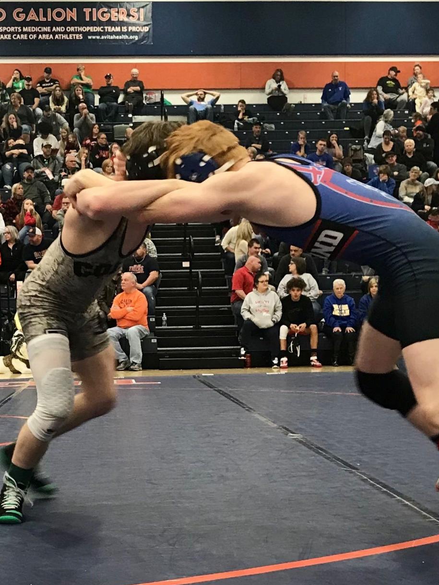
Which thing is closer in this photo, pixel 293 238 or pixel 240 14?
pixel 293 238

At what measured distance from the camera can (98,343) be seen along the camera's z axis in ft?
10.6

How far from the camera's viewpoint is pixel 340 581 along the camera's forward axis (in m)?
2.34

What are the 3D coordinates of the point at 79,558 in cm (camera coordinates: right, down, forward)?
(-43, 83, 258)

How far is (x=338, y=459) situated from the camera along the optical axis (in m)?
3.93

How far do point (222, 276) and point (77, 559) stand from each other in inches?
343

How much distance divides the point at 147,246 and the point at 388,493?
7.38m

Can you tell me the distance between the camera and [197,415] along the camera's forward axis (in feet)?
17.7

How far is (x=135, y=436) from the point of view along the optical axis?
15.3ft

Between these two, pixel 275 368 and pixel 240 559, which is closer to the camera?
pixel 240 559

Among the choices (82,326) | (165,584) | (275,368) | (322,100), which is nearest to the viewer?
(165,584)

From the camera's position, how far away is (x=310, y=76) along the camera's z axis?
760 inches

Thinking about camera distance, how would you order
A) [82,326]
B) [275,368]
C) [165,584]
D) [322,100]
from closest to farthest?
1. [165,584]
2. [82,326]
3. [275,368]
4. [322,100]

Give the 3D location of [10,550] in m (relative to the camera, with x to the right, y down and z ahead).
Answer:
(-0.67, 0.83, 2.66)

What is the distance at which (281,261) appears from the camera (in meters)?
9.95

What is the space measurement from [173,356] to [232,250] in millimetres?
2012

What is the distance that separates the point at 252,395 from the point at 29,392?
187 cm

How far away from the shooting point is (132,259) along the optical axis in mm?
10096

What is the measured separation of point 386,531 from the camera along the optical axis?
281cm

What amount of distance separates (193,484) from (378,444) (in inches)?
49.0

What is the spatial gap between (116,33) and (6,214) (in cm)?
915

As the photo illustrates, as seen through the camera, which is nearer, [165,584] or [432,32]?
[165,584]

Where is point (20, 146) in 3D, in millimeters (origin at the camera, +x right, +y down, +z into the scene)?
(-3184, -2329, 13241)
